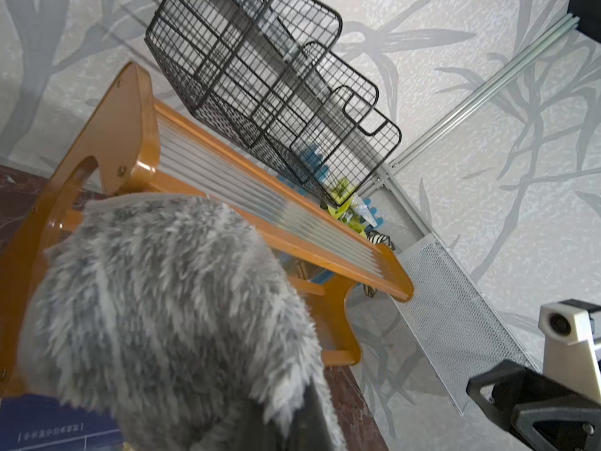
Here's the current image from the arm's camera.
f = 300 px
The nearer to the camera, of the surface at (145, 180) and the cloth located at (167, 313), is the cloth located at (167, 313).
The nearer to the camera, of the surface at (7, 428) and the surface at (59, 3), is the surface at (7, 428).
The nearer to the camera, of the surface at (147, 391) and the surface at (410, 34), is the surface at (147, 391).
